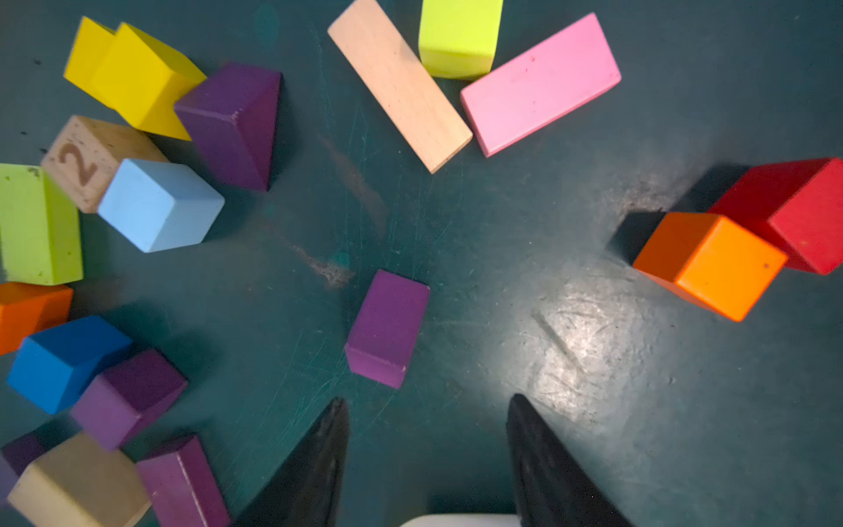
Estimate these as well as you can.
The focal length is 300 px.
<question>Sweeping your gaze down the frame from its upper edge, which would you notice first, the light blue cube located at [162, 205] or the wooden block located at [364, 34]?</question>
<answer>The wooden block.</answer>
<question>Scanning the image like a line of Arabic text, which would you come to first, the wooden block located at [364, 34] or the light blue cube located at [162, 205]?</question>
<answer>The wooden block.</answer>
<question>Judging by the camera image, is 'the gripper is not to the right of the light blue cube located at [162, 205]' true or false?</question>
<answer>False.</answer>
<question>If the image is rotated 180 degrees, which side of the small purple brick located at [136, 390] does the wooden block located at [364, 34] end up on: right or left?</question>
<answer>Left.</answer>
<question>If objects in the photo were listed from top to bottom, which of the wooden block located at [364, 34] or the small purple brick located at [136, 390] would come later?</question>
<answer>The small purple brick.</answer>
